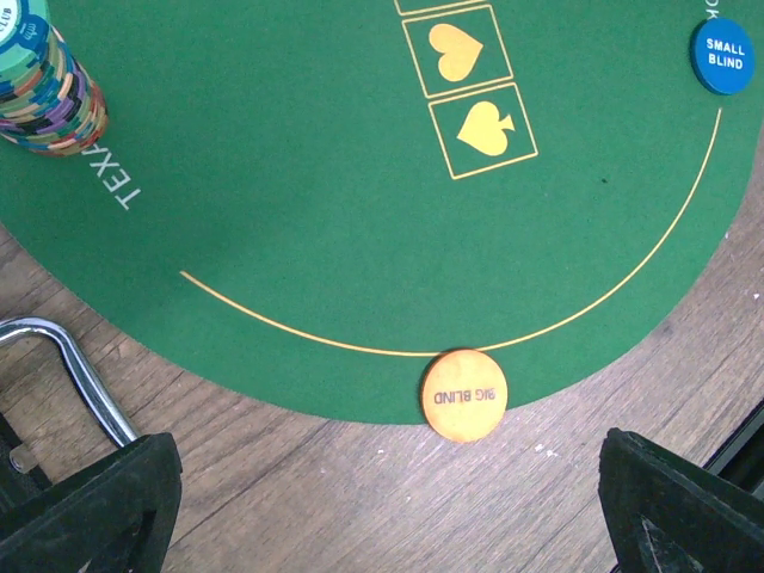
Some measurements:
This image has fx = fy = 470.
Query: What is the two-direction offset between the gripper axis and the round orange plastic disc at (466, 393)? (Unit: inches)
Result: Go 1.6 in right and 3.2 in down.
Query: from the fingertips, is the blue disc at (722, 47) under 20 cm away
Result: no
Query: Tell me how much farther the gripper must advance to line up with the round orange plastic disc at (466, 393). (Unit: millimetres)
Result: I'd say 130 mm.
